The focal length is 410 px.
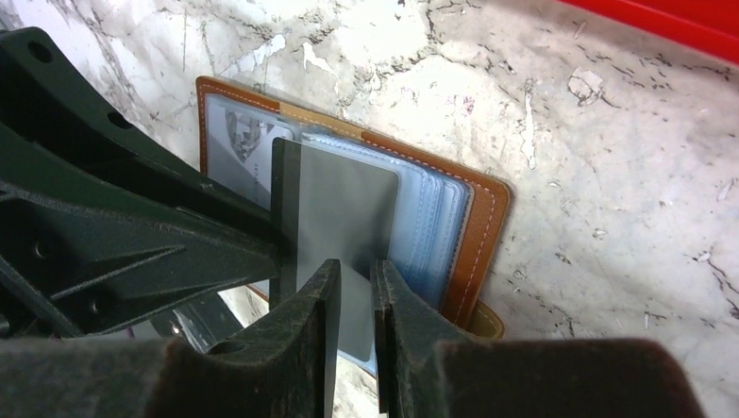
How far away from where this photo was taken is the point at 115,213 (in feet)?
0.448

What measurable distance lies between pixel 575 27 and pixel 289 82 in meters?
0.111

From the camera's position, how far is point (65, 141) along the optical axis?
0.153 meters

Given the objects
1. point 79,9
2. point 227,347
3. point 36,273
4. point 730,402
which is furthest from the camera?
point 79,9

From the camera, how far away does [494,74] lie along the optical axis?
0.114m

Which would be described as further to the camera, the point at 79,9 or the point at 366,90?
the point at 79,9

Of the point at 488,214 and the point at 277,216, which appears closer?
the point at 488,214

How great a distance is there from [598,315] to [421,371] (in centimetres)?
9.1

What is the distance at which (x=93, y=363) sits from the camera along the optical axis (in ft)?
0.107

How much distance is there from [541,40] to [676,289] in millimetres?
70

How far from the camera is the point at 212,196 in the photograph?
0.546ft

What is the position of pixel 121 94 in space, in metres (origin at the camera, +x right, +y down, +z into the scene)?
(-0.174, -0.080, 0.290)

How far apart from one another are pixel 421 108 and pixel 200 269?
101 mm

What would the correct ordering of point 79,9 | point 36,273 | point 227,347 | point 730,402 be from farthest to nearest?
point 79,9
point 36,273
point 730,402
point 227,347

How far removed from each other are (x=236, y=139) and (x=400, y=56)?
90 millimetres

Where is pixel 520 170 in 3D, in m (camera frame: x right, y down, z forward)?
(0.043, -0.011, 0.116)

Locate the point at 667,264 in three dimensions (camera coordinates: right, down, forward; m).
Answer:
(0.073, 0.014, 0.097)

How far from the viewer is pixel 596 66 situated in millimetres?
97

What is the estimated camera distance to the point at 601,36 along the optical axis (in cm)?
9.5

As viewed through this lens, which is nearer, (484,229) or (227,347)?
(227,347)

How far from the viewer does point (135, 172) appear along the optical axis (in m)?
0.159

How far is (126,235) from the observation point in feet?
0.470
